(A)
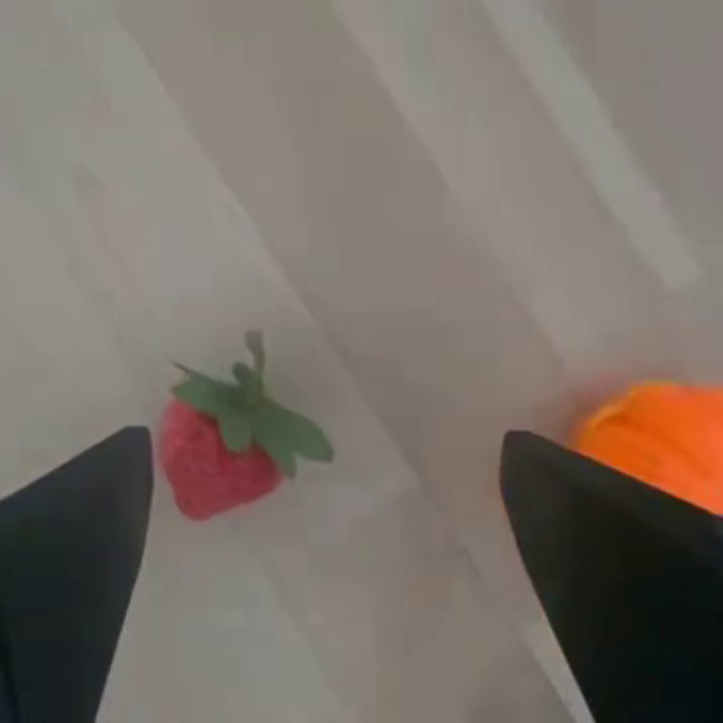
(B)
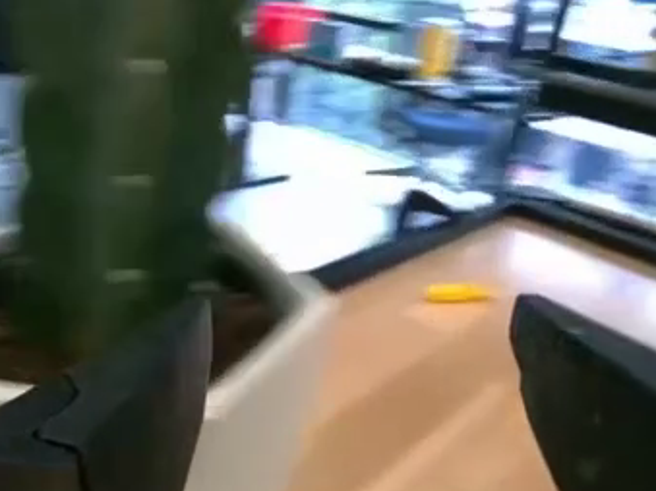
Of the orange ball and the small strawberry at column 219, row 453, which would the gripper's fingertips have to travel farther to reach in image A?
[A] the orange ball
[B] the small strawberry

A

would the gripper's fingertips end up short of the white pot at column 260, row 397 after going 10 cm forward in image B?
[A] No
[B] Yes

A

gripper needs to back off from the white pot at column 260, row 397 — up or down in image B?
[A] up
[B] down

A

